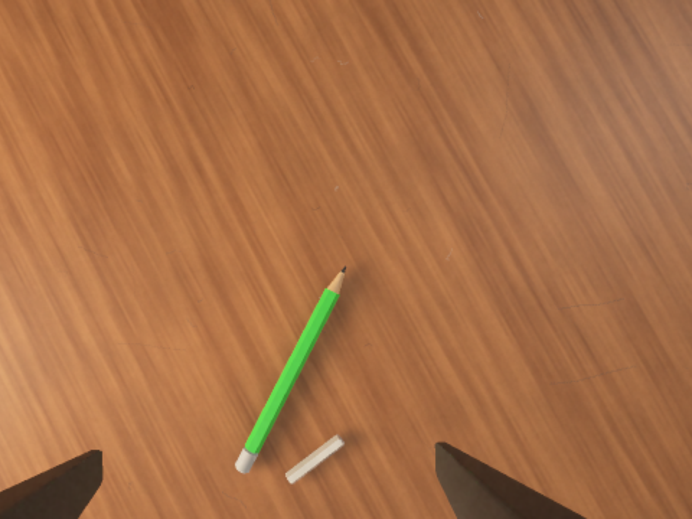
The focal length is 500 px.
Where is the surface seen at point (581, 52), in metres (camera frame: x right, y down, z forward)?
(0.112, -0.099, 0.252)

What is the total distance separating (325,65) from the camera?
245mm

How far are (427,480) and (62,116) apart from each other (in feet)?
0.821

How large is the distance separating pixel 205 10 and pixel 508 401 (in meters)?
0.239

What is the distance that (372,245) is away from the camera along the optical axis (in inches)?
9.56

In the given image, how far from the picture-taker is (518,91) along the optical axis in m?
0.249

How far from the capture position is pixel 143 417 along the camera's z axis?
0.234 m

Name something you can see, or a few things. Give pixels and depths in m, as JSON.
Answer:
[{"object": "pencil", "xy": [290, 375], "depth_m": 0.232}]

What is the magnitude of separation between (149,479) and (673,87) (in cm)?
31.3

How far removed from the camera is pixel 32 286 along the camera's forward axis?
0.765 ft

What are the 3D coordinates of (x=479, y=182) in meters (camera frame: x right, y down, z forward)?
(0.063, -0.037, 0.247)

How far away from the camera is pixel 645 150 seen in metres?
0.252

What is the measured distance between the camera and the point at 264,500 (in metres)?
0.236

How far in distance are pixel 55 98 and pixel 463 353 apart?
9.26 inches

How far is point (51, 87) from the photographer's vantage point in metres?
0.237
